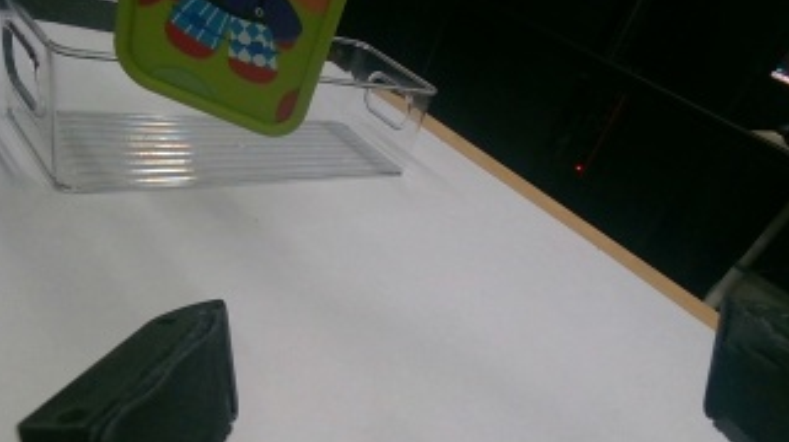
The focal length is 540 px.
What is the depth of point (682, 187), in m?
1.650
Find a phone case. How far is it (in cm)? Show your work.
Position in the image: (224, 50)
Endpoints: (121, 63), (323, 63)
Apparent size = 323 - 121 = 202 px
Actual size ≈ 7.8 cm
Distance from the camera = focal length · actual size / apparent size = 540 · 7.8 / 202 = 20.9 cm
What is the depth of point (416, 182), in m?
0.440
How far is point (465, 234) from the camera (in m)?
0.394
